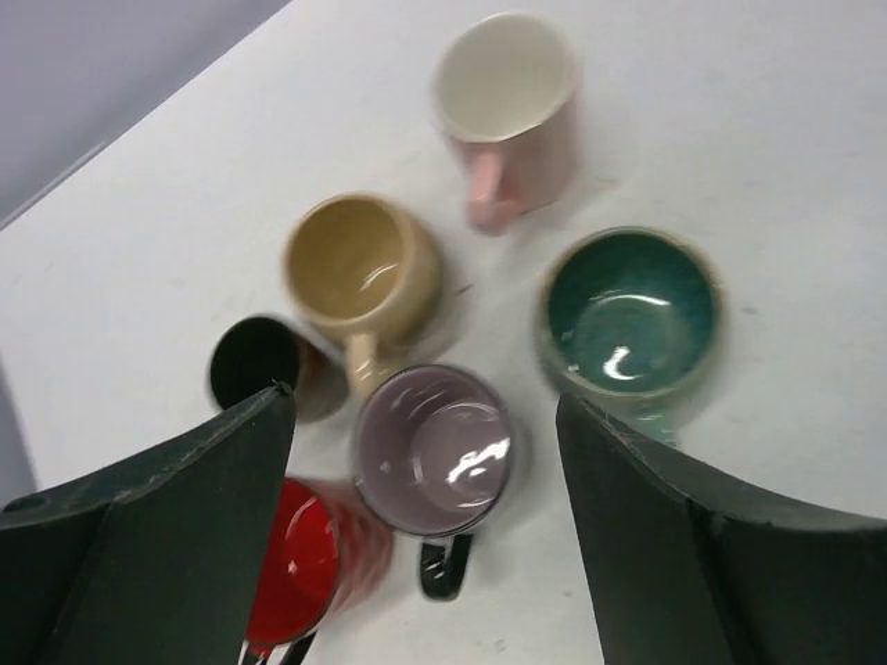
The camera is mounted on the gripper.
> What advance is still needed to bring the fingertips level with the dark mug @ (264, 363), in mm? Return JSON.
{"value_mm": 129}
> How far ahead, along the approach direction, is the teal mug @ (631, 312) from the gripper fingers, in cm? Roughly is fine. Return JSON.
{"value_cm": 14}
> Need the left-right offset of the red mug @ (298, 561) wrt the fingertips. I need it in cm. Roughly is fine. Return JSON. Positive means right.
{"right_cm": -9}
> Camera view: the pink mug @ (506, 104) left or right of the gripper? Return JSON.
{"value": "right"}
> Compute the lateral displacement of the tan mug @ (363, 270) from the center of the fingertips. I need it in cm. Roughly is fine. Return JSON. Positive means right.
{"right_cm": -5}
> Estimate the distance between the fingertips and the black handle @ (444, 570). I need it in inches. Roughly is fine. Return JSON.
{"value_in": 6}
